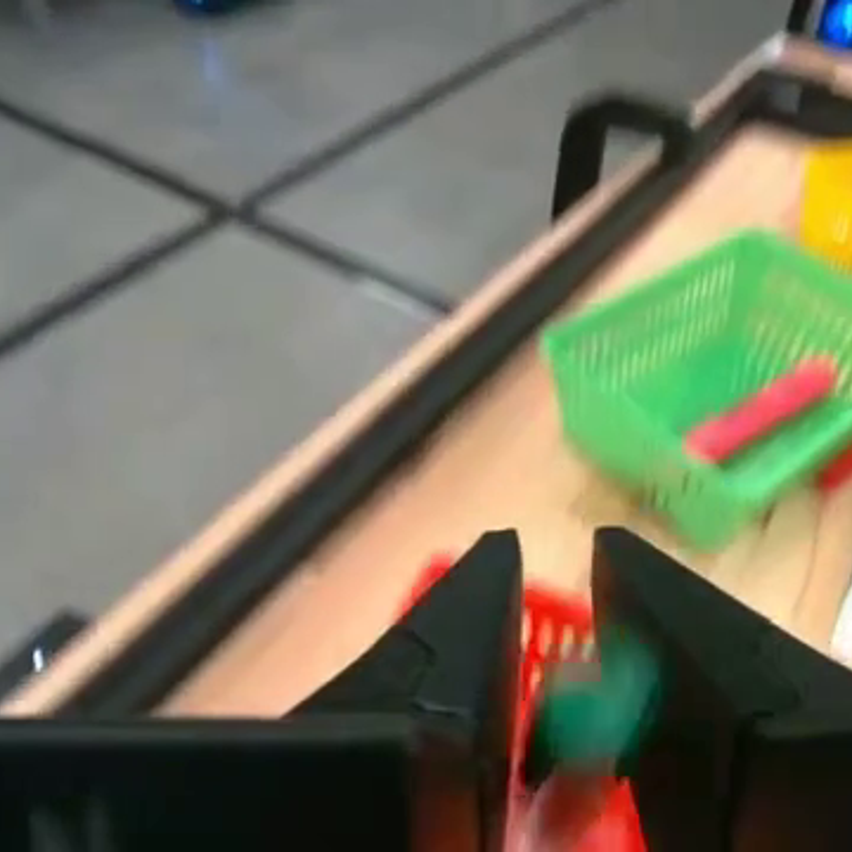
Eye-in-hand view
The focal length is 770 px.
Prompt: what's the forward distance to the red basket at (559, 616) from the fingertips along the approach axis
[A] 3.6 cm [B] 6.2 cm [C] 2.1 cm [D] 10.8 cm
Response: D

